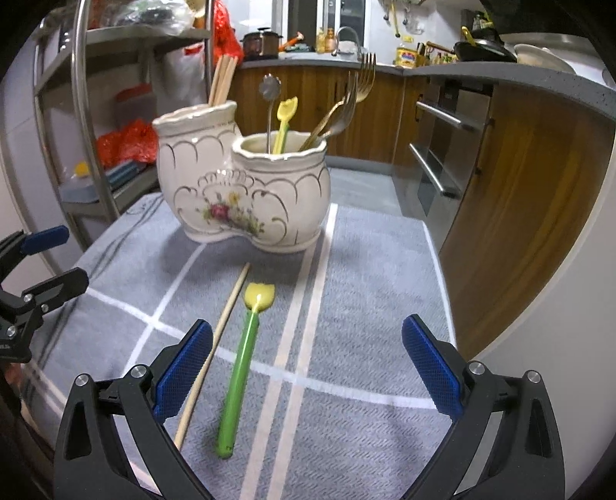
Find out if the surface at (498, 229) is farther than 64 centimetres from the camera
nope
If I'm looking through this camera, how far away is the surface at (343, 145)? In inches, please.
~59.3 inches
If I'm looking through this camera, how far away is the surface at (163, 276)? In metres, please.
~0.199 metres
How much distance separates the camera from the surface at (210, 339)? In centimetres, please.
~10.3 centimetres
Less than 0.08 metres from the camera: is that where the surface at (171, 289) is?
nope
